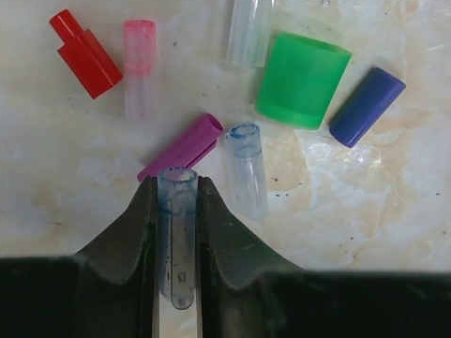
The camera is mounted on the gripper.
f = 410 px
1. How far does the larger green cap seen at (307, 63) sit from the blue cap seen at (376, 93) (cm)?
3.0 cm.
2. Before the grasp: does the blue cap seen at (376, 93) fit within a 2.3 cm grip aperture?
Yes.
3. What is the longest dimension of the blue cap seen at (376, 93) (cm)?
3.0 cm.
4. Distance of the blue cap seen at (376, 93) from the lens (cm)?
14.7 cm.
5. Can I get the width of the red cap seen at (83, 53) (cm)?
1.5 cm.
